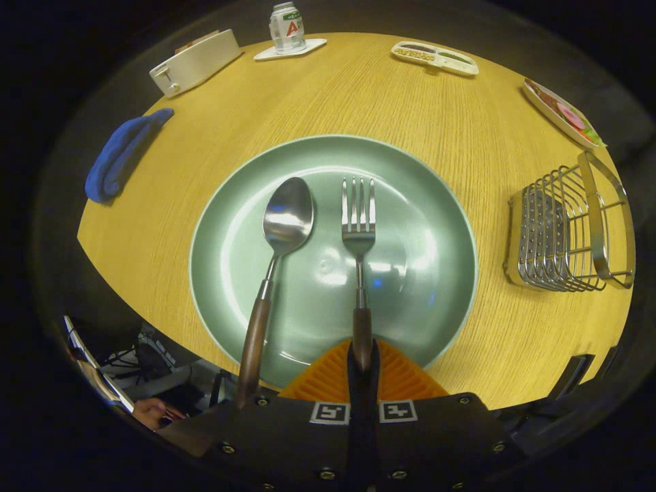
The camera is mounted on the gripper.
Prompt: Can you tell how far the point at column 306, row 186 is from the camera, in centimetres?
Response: 18 cm

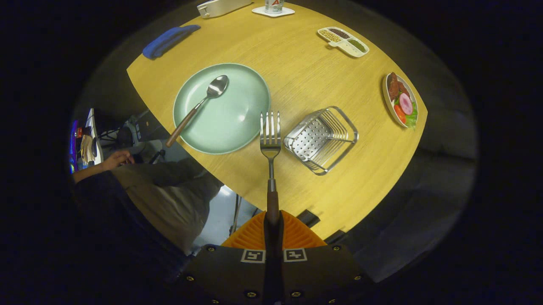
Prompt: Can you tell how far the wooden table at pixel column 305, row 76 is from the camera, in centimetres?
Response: 26 cm

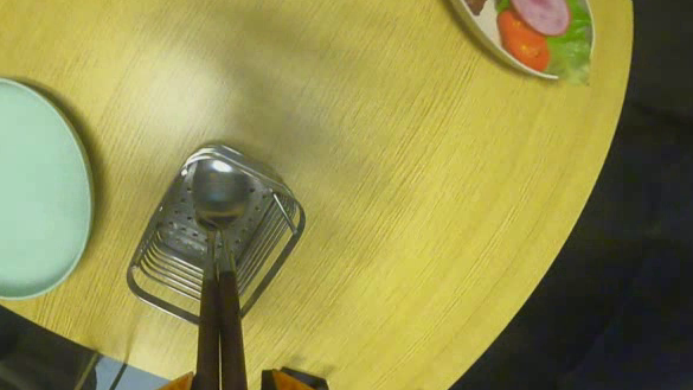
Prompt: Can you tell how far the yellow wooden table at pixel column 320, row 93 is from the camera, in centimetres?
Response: 29 cm

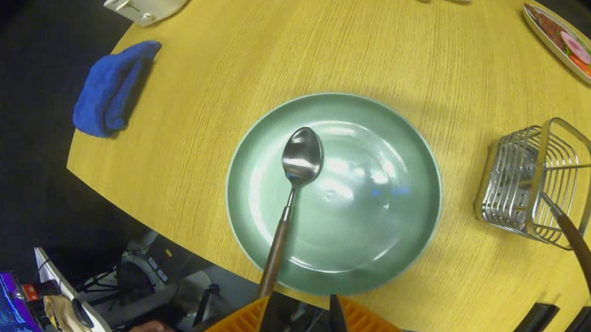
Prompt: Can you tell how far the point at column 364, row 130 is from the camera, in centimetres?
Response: 25 cm

